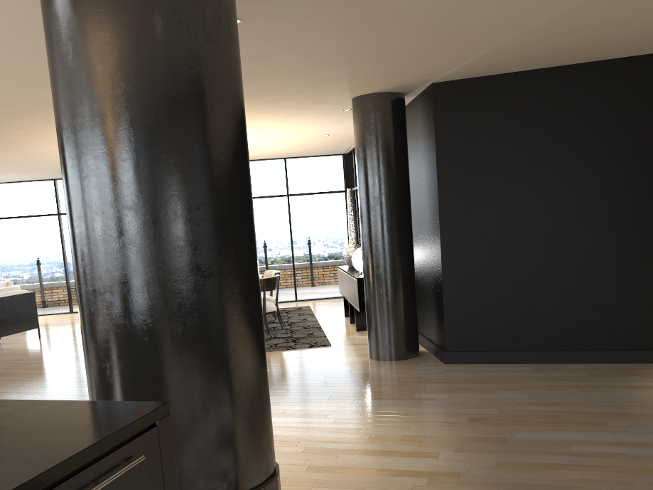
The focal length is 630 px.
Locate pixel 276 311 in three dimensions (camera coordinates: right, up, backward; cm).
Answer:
(-70, -94, -880)

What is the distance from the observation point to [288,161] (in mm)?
11993

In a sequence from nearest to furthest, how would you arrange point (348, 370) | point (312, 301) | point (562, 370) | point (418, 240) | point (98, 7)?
point (98, 7) < point (562, 370) < point (348, 370) < point (418, 240) < point (312, 301)

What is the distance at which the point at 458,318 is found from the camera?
616 cm

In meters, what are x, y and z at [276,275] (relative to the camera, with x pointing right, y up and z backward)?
(-0.70, -0.43, -8.73)

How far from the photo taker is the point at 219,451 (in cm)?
290

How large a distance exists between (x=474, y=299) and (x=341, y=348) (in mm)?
1922

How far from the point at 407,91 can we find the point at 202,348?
4347 mm

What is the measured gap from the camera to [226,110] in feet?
9.80

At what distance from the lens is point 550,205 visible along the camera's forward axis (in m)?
5.86

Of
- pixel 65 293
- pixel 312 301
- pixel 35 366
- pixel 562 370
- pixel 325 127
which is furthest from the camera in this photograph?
pixel 65 293

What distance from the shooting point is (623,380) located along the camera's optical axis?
517cm

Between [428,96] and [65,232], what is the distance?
919 cm

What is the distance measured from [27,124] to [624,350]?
250 inches

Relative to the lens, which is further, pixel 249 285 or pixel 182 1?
pixel 249 285

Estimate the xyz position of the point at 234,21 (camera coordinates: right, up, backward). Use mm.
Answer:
(-440, 1059, -3093)

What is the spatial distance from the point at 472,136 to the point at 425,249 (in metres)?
1.35

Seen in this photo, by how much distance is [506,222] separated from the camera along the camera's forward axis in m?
5.98

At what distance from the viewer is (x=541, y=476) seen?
11.2ft

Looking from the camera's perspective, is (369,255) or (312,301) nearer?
(369,255)

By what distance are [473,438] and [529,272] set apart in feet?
7.60

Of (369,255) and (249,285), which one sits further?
(369,255)

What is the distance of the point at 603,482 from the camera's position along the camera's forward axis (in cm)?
329
